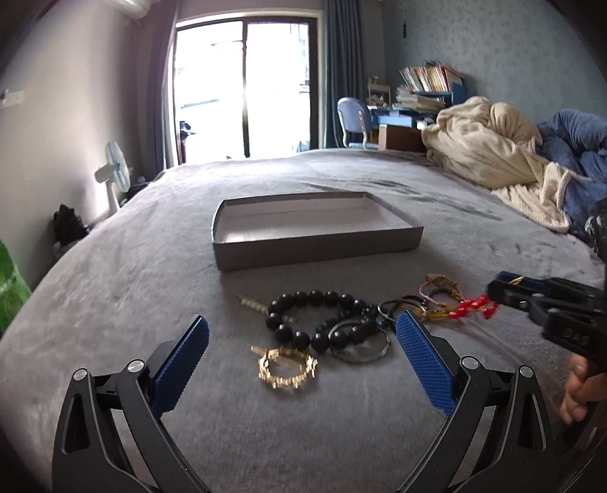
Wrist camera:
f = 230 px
is the surface at <285, 348> further away than 40 cm from cam
A: No
B: Yes
A: No
is the surface at <456, 82> further away than 210 cm from cam
A: Yes
B: No
B: No
is the surface at <199, 222> further away than 30 cm from cam
A: No
B: Yes
B: Yes
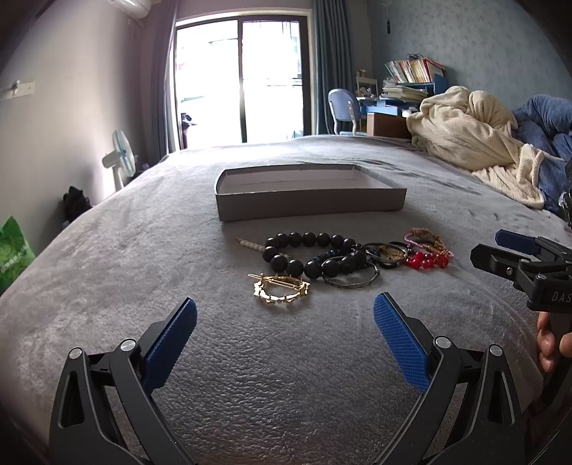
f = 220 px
is the surface at <275, 267> further away than 31 cm from cam
A: No
B: Yes
A: No
is the surface at <289, 99> further away than 100 cm from cam
A: Yes
B: No
A: Yes
is the surface at <125, 259> further away than 30 cm from cam
A: No
B: Yes
A: No
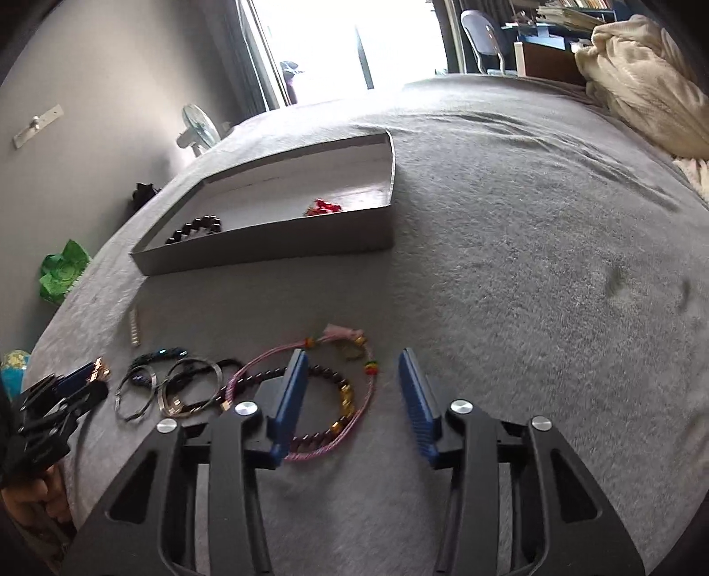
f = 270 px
is the surface at <441, 259> further away than 8 cm from cam
A: Yes
B: No
A: Yes
is the surface at <132, 176> further away than 87 cm from cam
A: No
B: Yes
B: Yes
is the surface at <334, 136> further away than 80 cm from cam
A: Yes
B: No
B: No
